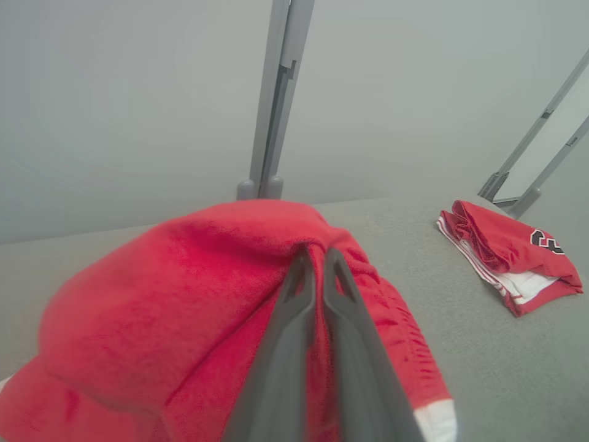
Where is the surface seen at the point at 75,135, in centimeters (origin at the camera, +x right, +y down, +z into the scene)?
(-34.7, -13.5, 51.2)

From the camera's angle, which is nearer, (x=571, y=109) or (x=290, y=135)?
(x=290, y=135)

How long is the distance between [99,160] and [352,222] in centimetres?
44.8

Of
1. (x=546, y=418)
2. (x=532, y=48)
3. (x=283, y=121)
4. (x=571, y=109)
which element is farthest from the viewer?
(x=571, y=109)

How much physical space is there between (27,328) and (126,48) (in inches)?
15.60

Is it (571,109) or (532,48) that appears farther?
(571,109)

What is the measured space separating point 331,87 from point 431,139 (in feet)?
1.328

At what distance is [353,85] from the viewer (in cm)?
65.3

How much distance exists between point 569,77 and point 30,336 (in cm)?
143.1

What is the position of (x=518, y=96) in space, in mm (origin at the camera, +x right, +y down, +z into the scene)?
(705, -397, 884)

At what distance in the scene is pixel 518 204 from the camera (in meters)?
1.137

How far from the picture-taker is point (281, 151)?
0.703 m

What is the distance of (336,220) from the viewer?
1.473ft

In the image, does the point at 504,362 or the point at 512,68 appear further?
the point at 512,68

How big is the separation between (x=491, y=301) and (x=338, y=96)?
0.505 meters

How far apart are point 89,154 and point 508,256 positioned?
0.688 meters

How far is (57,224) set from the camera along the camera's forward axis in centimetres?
59.7

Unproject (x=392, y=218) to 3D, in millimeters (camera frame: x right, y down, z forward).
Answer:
(162, -3, 484)

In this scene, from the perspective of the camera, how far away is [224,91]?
560 millimetres

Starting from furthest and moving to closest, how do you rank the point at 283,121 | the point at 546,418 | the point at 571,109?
the point at 571,109 → the point at 283,121 → the point at 546,418

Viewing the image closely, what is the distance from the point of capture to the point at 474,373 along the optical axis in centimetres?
28.5

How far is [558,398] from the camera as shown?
0.930ft

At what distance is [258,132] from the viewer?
645mm
